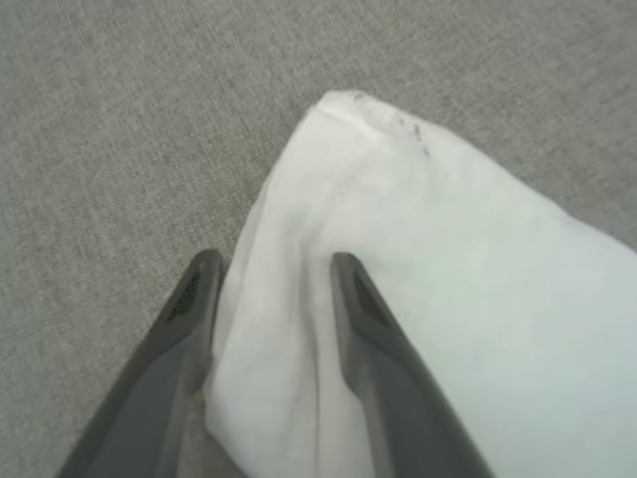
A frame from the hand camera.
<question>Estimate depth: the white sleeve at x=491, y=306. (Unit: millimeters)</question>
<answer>103 mm</answer>
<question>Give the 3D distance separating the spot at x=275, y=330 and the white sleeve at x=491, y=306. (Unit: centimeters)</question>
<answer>4.8 cm</answer>
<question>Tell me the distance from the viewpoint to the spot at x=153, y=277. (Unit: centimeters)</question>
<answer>10.7 cm</answer>
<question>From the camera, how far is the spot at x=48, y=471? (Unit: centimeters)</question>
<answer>9.9 cm</answer>
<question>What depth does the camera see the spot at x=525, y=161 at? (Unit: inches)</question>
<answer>4.3 in</answer>
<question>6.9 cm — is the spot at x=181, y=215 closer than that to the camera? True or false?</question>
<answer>false</answer>
